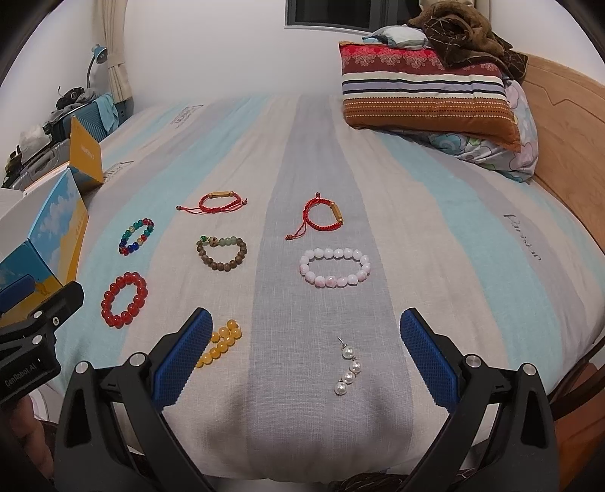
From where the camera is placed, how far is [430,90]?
0.566 m

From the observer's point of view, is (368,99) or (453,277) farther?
(368,99)

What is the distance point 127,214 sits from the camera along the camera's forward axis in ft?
1.054

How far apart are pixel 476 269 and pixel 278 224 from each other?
288 mm

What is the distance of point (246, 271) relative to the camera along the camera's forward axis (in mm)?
254

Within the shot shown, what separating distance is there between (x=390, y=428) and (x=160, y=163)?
0.687 metres

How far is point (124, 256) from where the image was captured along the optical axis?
255 millimetres

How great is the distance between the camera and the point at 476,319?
0.212 m

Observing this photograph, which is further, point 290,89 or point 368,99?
point 290,89

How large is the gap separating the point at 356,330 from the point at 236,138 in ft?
2.045

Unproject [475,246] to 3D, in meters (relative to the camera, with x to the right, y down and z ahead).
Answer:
(0.263, 0.000, 0.300)

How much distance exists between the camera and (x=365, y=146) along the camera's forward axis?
606 mm

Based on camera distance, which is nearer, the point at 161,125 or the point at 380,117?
the point at 380,117

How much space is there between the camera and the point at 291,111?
0.828m

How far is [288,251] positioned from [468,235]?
29.0cm

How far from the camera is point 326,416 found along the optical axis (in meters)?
0.153

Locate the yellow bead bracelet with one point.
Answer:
(222,341)

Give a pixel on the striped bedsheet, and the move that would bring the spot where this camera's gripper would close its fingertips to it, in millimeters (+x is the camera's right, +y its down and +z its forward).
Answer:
(435, 212), offset (218, -96, 230)

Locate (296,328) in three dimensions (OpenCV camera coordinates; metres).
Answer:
(-0.012, 0.078, 0.211)
